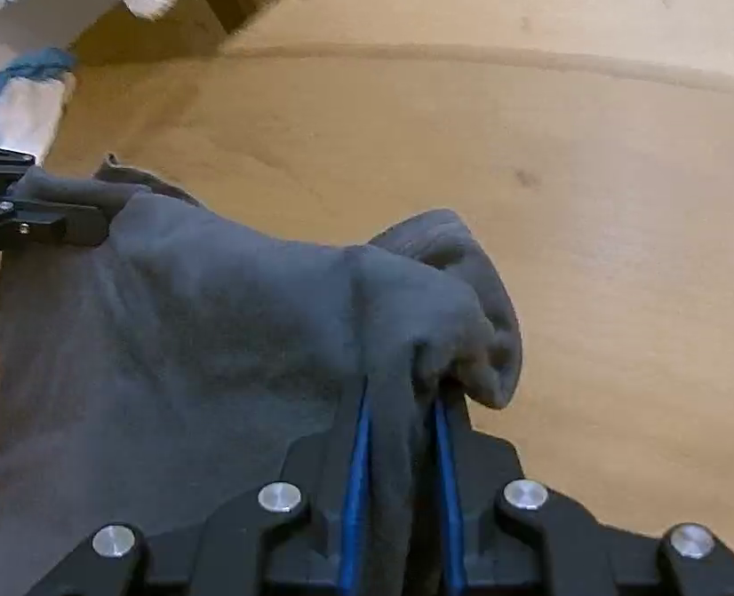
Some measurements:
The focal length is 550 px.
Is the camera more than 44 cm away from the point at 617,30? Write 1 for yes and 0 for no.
0
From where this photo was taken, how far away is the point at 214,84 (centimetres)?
Somewhere near 42.9 cm.
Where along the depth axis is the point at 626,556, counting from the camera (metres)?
Depth: 0.071 m.
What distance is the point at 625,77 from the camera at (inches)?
10.1 in from the camera.
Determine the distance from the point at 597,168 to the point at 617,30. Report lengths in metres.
roughly 0.124 m
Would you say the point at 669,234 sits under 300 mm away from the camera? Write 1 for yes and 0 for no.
1
